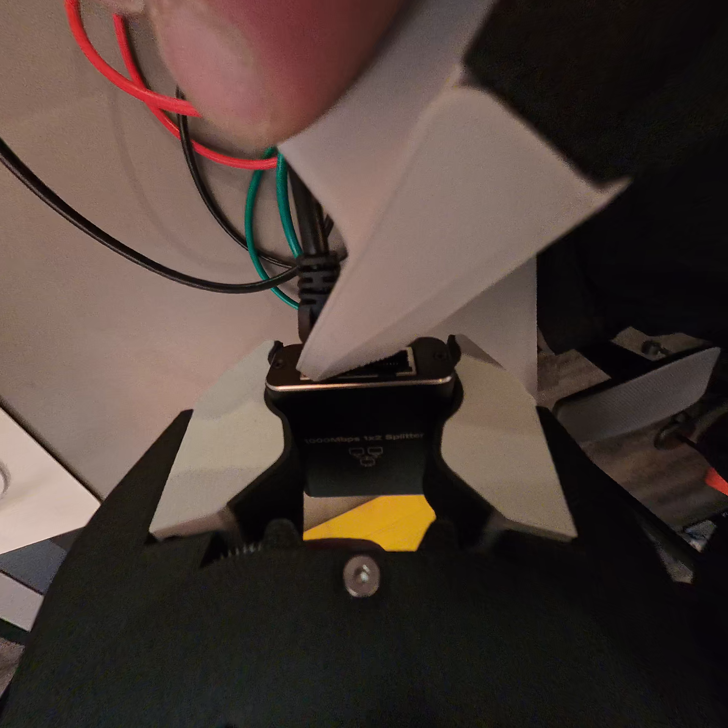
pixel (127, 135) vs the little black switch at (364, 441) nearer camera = little black switch at (364, 441)
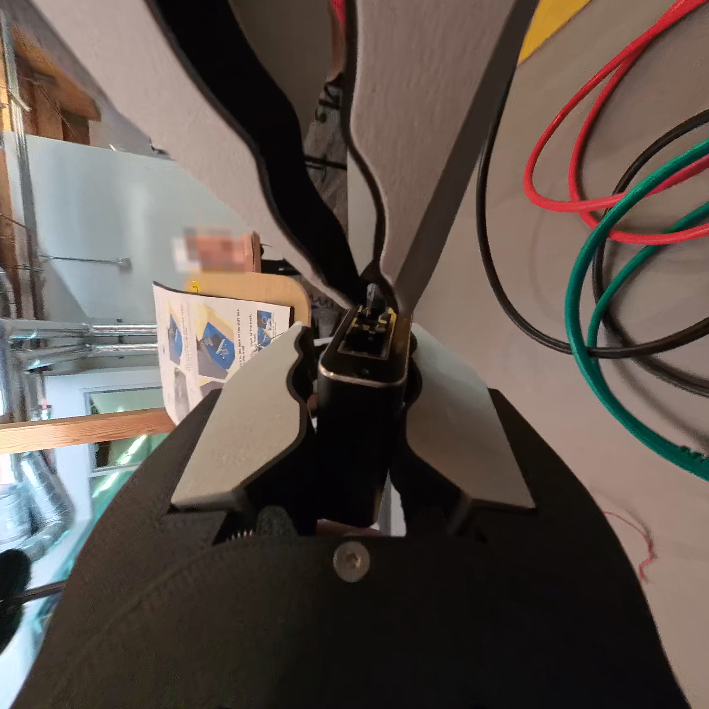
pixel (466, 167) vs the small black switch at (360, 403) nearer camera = pixel (466, 167)
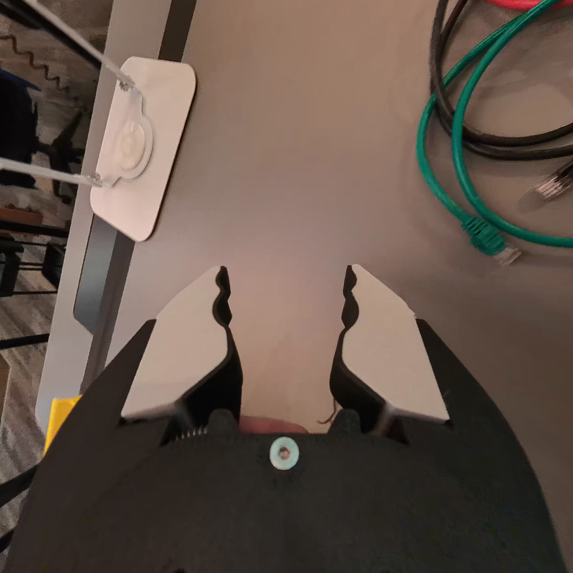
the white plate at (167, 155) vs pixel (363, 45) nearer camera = pixel (363, 45)
